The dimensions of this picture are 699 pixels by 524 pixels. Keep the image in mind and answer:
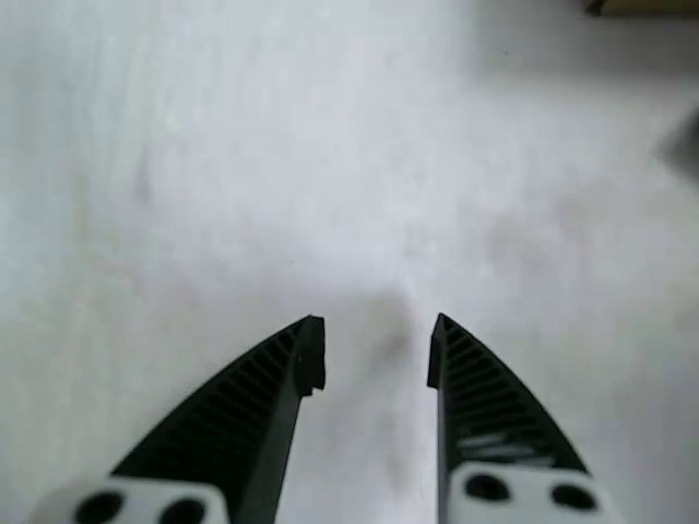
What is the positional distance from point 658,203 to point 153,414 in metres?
0.148

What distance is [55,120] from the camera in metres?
0.144

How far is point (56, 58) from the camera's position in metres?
0.146

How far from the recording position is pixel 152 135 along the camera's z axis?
5.60 inches

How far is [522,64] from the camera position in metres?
0.138

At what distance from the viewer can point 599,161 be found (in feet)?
0.442

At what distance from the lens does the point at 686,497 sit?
0.416 ft

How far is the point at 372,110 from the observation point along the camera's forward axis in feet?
0.457

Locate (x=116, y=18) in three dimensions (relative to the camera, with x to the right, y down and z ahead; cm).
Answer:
(-6.8, -7.2, 14.6)

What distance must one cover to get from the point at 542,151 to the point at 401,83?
0.043 m

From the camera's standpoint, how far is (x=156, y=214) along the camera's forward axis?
14.0 centimetres

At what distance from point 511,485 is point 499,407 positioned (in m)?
0.021

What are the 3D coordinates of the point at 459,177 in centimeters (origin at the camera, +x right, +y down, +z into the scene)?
(3.1, -2.4, 13.6)

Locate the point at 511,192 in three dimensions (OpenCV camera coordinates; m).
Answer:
(0.045, -0.019, 0.135)

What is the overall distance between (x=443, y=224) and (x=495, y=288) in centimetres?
2.2

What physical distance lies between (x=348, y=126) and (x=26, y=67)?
9.8 centimetres

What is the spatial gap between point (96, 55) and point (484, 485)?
5.95 inches

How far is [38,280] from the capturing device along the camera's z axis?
14.1 centimetres
